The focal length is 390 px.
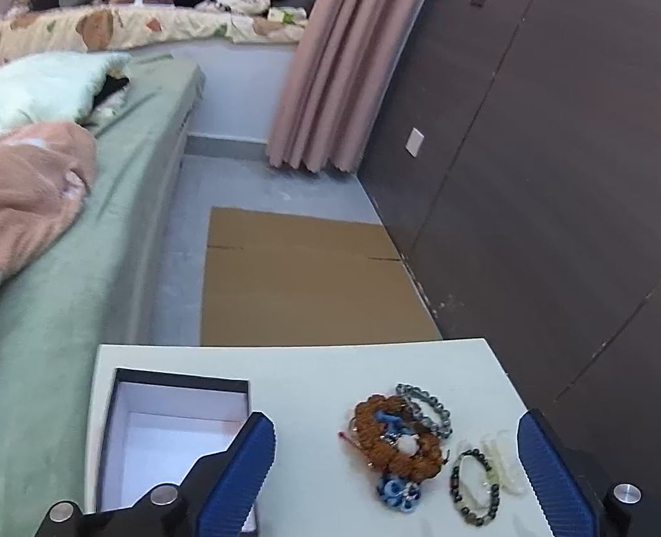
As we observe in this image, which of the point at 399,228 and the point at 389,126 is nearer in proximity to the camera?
the point at 399,228

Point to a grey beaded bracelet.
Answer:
(426, 410)

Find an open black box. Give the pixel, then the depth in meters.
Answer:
[172, 416], 0.290 meters

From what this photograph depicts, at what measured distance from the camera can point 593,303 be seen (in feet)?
2.15

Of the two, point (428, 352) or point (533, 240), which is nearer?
point (428, 352)

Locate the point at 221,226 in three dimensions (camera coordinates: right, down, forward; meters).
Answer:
(-0.381, -0.149, 1.320)

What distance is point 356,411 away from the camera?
327 millimetres

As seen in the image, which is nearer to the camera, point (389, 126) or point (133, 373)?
point (133, 373)

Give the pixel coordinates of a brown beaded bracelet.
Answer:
[394,438]

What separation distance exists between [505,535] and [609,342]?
0.53 metres

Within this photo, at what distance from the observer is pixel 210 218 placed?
134.4 centimetres

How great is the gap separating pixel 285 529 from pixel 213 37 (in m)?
1.70

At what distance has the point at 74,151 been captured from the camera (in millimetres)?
506

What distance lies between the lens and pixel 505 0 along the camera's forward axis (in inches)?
37.00

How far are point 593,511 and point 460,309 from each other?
1075 mm

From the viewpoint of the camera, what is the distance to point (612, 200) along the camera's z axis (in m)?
0.63

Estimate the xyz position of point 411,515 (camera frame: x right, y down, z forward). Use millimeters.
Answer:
(61, 203, 271)

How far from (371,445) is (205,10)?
5.954 ft

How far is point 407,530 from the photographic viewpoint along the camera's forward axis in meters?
0.26

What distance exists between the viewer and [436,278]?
3.958 feet

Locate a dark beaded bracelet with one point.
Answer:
(475, 489)
